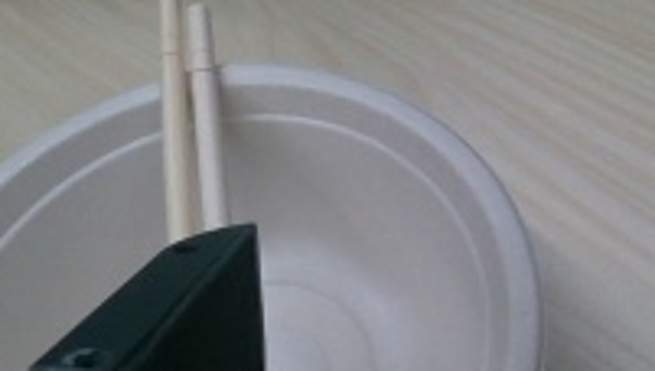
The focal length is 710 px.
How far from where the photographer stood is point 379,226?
180 millimetres

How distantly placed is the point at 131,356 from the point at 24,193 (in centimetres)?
11.9

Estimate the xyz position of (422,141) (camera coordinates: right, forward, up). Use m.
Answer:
(0.022, 0.163, 0.010)

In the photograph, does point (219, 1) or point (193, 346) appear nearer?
point (193, 346)

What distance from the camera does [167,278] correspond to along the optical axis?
0.084m

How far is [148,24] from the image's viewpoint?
10.53 inches

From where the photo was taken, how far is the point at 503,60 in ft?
0.761

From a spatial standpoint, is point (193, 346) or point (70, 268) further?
point (70, 268)

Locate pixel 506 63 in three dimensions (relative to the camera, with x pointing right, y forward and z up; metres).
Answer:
(0.060, 0.230, 0.041)

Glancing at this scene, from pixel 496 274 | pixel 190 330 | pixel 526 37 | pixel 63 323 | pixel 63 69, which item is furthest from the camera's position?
pixel 63 69

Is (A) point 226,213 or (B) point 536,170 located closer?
(A) point 226,213

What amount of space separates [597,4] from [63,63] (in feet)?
0.609

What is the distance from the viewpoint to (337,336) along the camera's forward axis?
184mm

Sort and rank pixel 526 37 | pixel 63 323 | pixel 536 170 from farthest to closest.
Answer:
pixel 526 37
pixel 536 170
pixel 63 323

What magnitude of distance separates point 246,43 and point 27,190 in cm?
10.1

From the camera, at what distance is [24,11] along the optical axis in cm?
28.1

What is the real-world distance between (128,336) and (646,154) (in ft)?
0.568

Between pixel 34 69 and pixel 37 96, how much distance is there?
0.013m

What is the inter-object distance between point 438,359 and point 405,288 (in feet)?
0.070

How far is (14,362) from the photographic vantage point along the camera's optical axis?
169 mm

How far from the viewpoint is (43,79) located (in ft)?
0.848

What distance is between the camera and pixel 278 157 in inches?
7.34

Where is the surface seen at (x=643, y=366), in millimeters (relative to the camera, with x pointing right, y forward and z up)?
(79, 164, -45)
